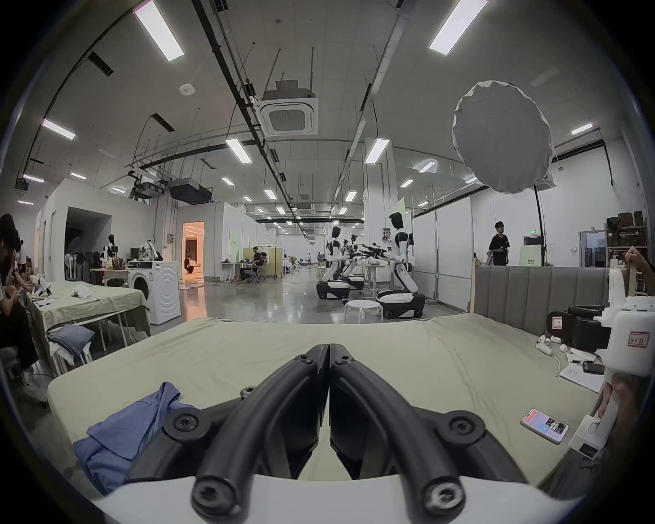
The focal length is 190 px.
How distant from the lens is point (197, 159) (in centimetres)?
624.3

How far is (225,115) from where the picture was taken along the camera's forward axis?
4.087m

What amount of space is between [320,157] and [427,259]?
5843mm

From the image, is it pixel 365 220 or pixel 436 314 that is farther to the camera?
pixel 365 220

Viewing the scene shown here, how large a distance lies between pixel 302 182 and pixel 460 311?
845.2 cm

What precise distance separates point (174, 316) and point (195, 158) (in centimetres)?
716.3

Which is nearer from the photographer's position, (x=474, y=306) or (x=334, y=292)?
(x=474, y=306)

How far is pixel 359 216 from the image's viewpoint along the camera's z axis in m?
8.624

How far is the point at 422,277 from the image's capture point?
3920 mm

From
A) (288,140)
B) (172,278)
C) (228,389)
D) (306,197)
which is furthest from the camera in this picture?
(306,197)

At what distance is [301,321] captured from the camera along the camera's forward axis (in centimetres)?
272.6

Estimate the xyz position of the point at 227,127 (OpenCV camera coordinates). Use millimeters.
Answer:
(-3165, -4269, 4574)

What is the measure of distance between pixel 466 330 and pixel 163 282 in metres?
3.164

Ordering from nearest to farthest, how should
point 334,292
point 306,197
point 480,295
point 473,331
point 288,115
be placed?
point 473,331 < point 480,295 < point 288,115 < point 334,292 < point 306,197

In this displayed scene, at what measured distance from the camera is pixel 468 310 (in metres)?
2.379

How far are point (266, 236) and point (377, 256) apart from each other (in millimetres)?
6273

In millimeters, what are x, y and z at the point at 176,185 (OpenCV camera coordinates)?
(-5063, -2607, 4856)

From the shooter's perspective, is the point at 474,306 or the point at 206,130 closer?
the point at 474,306

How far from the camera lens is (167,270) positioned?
2073 mm

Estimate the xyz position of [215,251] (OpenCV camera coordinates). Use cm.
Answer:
(-430.0, -41.9, 665.3)

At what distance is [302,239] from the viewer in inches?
329.96

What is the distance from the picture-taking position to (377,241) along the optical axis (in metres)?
6.254

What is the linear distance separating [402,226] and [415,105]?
170.96 inches
